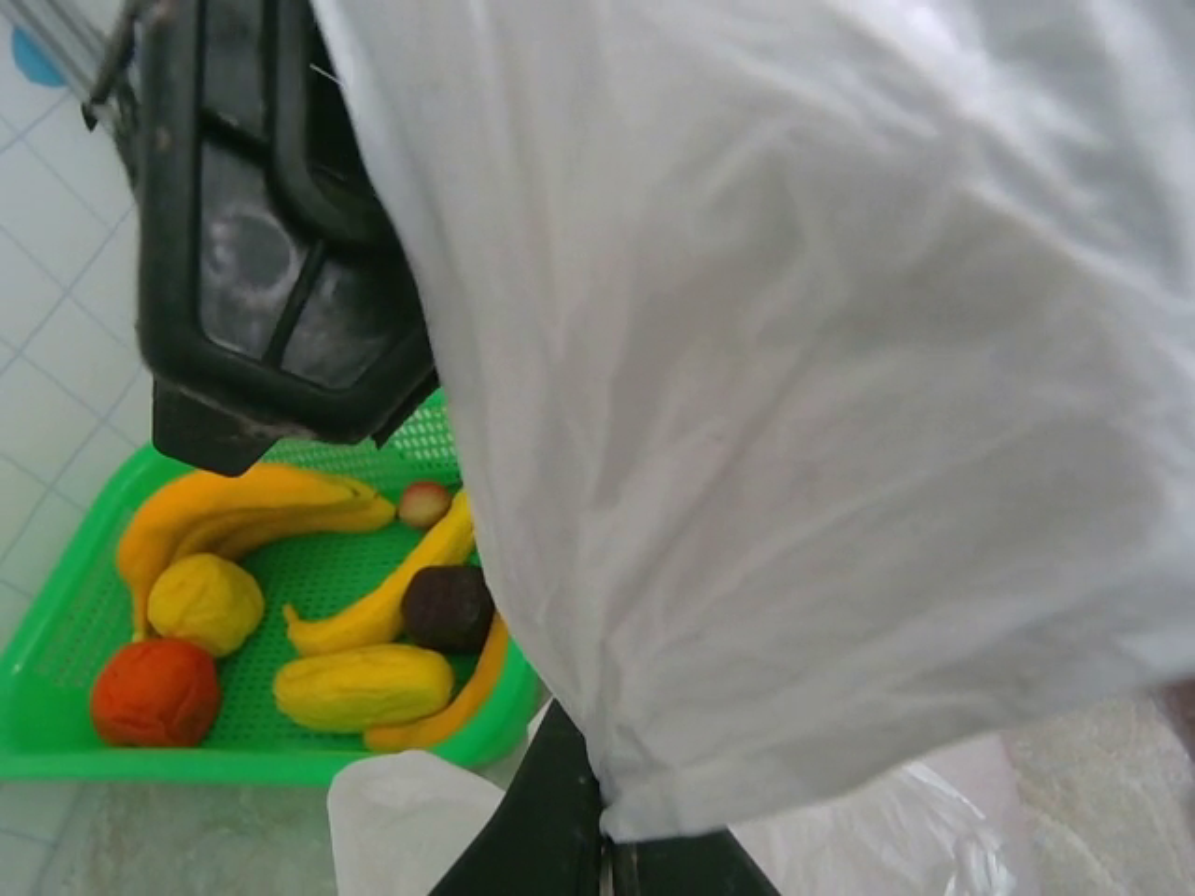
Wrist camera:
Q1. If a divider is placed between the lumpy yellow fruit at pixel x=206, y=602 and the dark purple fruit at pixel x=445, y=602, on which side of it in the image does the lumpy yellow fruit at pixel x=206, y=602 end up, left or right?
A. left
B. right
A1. A

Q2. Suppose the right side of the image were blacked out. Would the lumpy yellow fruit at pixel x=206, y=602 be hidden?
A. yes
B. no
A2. B

